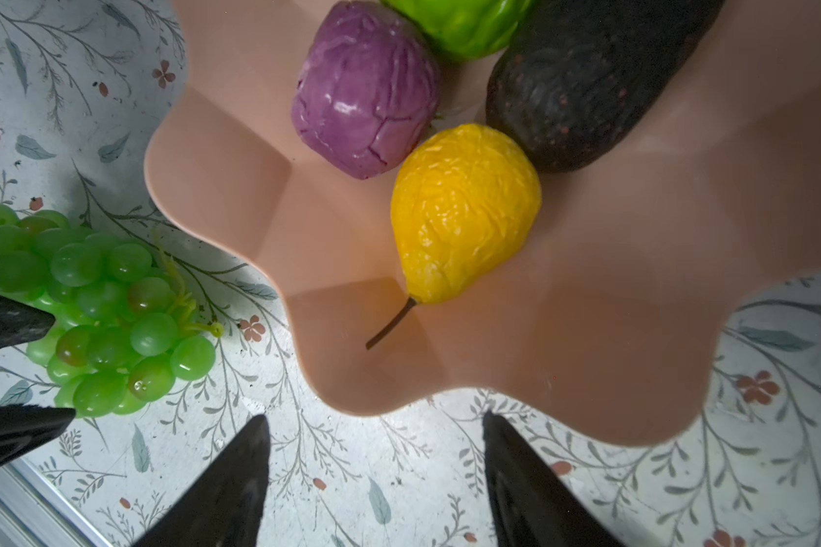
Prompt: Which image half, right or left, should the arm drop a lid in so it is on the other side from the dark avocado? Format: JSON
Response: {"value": "left"}

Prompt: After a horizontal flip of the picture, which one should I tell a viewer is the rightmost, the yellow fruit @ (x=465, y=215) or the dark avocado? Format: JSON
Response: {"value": "the yellow fruit"}

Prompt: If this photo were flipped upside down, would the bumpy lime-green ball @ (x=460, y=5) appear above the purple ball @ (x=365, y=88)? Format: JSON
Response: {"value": "no"}

